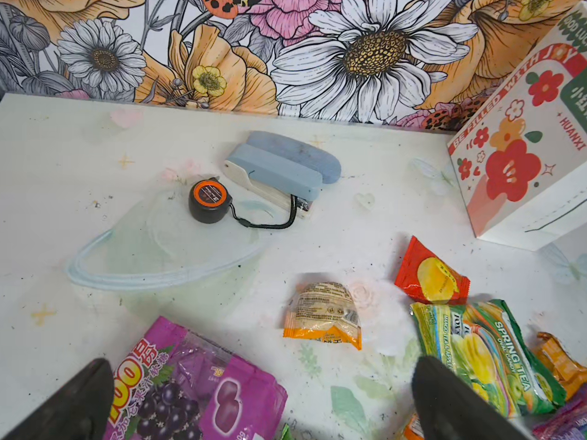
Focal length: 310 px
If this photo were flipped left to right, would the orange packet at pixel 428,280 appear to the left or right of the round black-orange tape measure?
Left.

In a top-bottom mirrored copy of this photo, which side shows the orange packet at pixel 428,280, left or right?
Right.

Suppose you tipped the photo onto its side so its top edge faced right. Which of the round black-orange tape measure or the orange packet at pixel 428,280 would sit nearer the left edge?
The orange packet.

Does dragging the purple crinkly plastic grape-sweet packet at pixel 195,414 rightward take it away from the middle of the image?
No.

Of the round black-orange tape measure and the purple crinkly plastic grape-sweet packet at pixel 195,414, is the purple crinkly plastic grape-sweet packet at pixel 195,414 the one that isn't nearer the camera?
No.

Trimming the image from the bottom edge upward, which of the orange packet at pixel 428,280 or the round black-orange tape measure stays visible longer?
The round black-orange tape measure.

